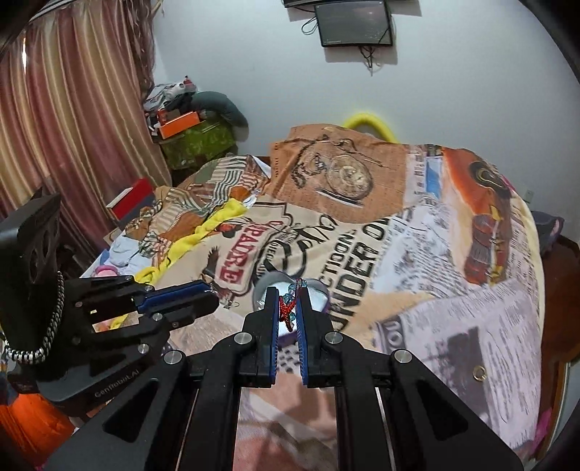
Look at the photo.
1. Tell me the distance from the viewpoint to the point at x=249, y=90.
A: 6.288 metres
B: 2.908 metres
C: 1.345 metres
C
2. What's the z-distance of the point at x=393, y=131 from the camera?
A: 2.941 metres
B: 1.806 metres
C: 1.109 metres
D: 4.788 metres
C
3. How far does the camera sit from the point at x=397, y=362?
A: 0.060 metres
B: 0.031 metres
A
